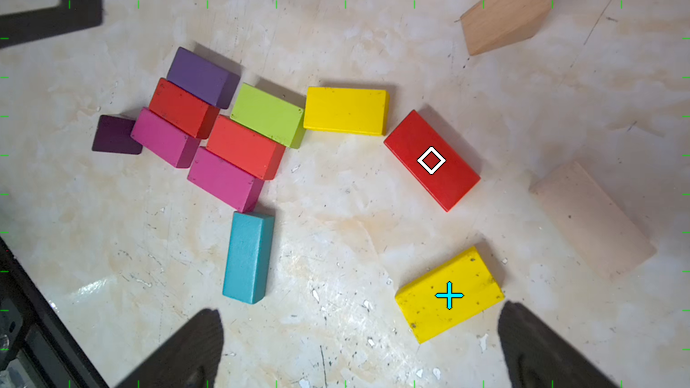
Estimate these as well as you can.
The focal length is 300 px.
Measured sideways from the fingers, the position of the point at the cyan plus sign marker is 2.2 inches to the right.
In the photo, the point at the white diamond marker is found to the right of the gripper.
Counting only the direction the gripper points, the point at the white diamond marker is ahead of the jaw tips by 4.5 inches.
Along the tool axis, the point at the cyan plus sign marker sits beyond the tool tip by 2.8 inches.
